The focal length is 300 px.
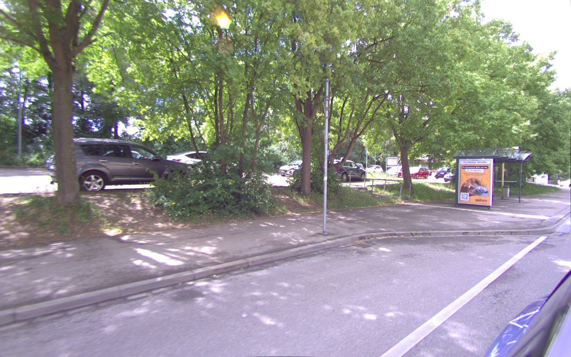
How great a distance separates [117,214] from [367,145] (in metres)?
18.9

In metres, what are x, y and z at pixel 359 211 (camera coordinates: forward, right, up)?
(10.79, 2.83, -1.26)

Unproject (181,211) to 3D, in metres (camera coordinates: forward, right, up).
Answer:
(8.03, -2.73, -0.95)

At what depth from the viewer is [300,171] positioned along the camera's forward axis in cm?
1273

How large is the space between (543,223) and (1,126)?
3298cm

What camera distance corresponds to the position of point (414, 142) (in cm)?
2028

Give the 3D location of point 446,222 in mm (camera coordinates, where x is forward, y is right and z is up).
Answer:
(8933, 4980, -1386)

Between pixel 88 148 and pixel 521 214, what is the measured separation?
1541 cm

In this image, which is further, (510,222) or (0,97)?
(0,97)

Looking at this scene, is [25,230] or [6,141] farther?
[6,141]

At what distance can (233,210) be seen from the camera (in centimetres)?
887

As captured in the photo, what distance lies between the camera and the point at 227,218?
838cm

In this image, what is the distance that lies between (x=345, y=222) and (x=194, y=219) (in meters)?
4.25

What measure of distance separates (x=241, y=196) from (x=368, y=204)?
615cm

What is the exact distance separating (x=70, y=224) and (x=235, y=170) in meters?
4.81

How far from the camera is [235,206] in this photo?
9.12m

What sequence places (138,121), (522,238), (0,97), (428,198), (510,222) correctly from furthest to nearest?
(0,97)
(428,198)
(138,121)
(510,222)
(522,238)

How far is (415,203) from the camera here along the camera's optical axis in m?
14.0

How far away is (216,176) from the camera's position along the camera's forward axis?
8961 millimetres

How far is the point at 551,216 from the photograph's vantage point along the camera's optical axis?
1052 centimetres

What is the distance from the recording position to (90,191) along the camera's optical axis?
871cm

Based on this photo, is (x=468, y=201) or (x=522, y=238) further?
(x=468, y=201)

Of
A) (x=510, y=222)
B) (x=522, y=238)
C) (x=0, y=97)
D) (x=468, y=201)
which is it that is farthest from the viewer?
(x=0, y=97)
